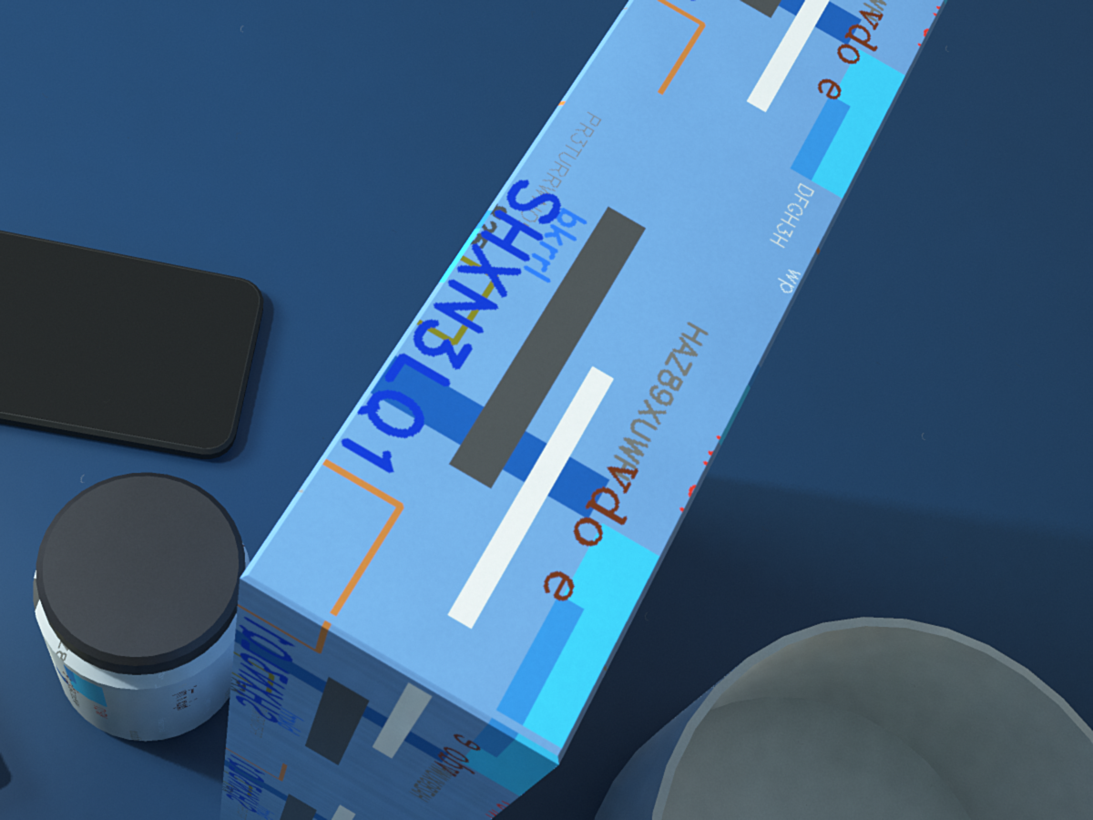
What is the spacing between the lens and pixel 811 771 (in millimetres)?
528

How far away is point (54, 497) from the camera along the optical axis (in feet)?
1.677

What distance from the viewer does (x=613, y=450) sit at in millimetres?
222

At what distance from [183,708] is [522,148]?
291 mm

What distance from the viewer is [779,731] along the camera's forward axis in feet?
1.744

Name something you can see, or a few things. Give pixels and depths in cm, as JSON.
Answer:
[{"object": "jar", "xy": [141, 603], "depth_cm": 40.1}]

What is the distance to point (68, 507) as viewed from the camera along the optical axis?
1.337 feet

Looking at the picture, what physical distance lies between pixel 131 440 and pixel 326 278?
0.105 m

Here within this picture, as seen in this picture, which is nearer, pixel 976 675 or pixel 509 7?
pixel 976 675

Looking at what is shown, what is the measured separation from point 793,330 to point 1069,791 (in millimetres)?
224

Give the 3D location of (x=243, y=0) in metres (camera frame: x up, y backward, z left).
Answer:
(0.180, -0.619, 0.133)

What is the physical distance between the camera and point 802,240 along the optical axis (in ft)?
0.810

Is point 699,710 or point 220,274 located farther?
point 220,274

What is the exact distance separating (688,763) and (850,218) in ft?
0.874

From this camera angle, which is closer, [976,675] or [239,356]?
[976,675]

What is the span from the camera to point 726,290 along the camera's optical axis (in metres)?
0.239

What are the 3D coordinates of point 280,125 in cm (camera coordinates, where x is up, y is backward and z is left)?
(12.1, -59.7, 11.3)

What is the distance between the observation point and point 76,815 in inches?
18.48
